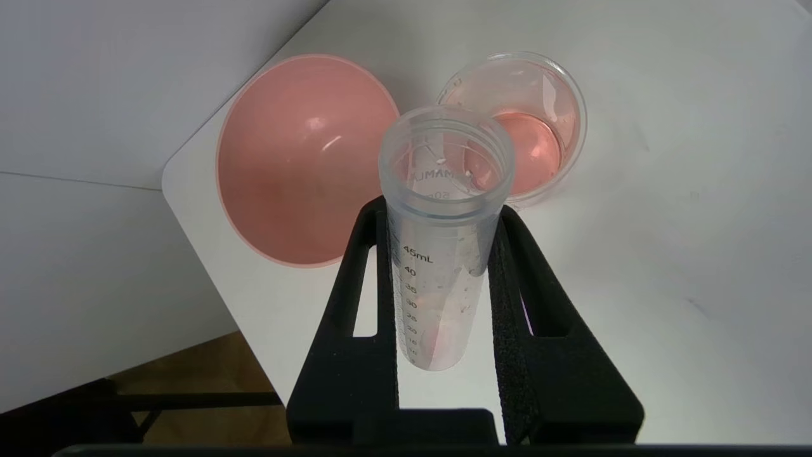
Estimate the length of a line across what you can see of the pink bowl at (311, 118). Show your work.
Physical span ≈ 14.8 cm
Edge pixels: (278, 261), (325, 55)
Span in the image = √((325 − 278)² + (261 − 55)²) = 211 px
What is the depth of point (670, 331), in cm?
28.5
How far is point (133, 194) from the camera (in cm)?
40.9
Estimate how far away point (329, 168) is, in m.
0.35
